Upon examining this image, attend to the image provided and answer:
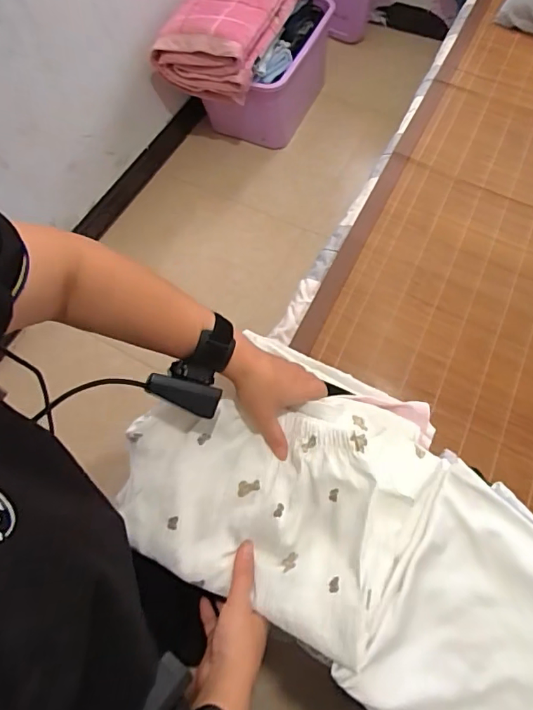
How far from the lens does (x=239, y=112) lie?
4.982 feet

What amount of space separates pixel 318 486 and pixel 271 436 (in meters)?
0.069

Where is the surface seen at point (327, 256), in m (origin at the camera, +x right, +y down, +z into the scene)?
(0.133, -0.215, 0.955)

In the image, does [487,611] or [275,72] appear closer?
[487,611]

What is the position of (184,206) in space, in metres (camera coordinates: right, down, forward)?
(-0.275, -0.533, 1.605)

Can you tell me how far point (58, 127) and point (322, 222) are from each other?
2.748ft

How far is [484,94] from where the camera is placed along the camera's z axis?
3.520 ft

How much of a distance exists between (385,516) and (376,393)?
0.535 ft

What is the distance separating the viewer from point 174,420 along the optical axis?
21.21 inches

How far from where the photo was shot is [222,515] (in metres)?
0.532

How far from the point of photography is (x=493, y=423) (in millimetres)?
842

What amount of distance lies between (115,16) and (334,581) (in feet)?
4.814

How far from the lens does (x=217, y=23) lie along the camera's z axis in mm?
1196

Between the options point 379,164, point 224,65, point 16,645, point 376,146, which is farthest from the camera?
point 376,146

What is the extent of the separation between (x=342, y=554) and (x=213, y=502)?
13.9 centimetres

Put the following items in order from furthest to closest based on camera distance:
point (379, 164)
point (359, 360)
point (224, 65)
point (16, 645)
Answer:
1. point (224, 65)
2. point (379, 164)
3. point (359, 360)
4. point (16, 645)

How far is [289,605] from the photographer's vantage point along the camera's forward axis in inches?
19.32

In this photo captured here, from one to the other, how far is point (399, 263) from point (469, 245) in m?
0.165

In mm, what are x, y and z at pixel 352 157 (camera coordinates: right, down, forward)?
(324, -740, 1602)

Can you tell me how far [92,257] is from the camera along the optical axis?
0.389 metres

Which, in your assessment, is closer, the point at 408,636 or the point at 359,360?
the point at 408,636

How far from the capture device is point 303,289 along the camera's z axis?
3.120 feet

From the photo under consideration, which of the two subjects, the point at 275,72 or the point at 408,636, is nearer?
the point at 408,636
